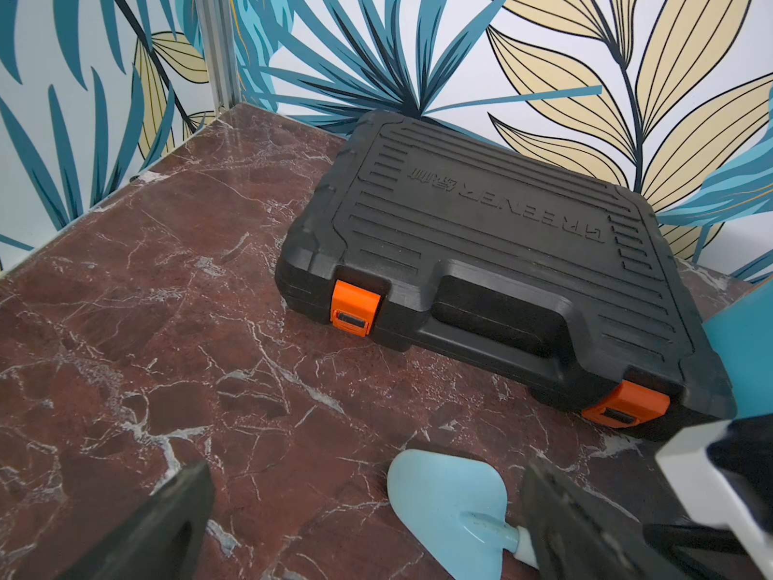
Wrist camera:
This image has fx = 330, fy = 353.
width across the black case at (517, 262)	34.8 centimetres
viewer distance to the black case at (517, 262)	28.1 centimetres
